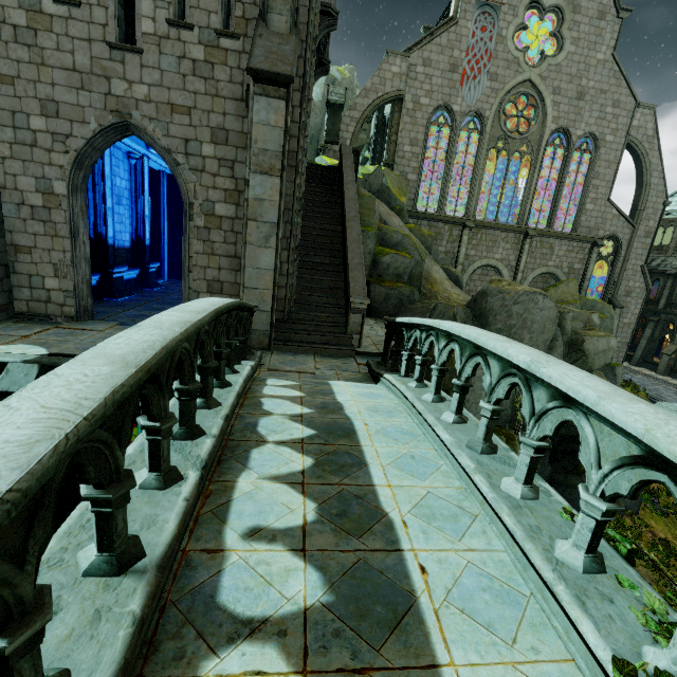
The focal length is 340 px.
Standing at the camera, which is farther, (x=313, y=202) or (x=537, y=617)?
(x=313, y=202)

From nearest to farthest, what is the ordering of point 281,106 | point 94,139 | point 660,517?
point 281,106 → point 94,139 → point 660,517

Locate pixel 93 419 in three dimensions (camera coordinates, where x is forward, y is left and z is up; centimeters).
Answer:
(135, 98, -32)

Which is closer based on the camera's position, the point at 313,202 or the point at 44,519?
the point at 44,519

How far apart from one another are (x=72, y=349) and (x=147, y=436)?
6.22 m

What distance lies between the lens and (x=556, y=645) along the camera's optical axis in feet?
6.91

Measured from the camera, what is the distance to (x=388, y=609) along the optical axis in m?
2.18

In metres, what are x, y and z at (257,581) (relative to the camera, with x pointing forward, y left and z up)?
(2.25, 0.54, -1.62)

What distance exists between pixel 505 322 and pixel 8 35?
14.2 metres

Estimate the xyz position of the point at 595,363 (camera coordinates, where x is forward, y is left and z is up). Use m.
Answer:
(12.34, -9.35, -0.91)

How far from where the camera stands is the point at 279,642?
6.36 ft

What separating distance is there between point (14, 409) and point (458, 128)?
2790 centimetres

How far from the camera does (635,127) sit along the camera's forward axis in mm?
24328

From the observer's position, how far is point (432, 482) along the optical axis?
3.47 m

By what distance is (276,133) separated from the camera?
7477mm

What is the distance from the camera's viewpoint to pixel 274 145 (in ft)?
24.7

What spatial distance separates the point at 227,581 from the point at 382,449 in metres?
2.19

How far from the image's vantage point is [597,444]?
7.49ft

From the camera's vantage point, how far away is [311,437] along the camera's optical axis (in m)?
4.08

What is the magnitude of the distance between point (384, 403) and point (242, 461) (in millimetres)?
2680

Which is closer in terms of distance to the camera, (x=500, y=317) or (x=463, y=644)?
(x=463, y=644)

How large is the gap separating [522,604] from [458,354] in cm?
251

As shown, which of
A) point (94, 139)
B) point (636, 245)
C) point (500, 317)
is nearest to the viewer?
point (94, 139)
